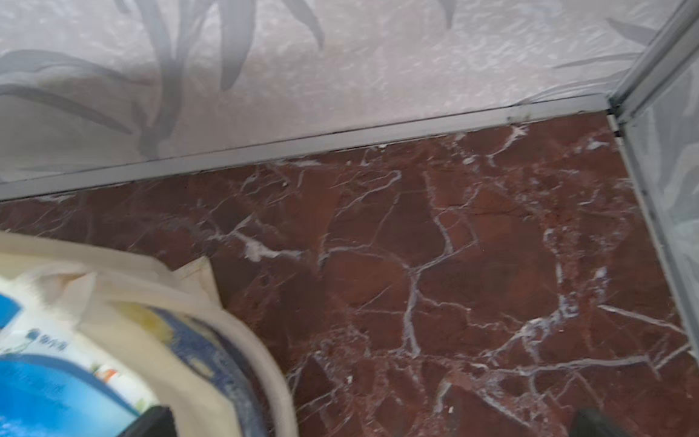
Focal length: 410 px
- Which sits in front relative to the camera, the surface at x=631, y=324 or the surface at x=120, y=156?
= surface at x=631, y=324
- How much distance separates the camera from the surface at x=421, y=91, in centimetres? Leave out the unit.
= 47.1
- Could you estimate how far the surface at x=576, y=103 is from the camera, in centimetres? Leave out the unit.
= 48.2
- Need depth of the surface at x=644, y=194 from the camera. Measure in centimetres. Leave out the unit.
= 47.4
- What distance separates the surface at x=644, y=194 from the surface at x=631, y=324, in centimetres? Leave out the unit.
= 15.9
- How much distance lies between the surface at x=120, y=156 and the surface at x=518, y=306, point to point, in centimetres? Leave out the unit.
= 50.4
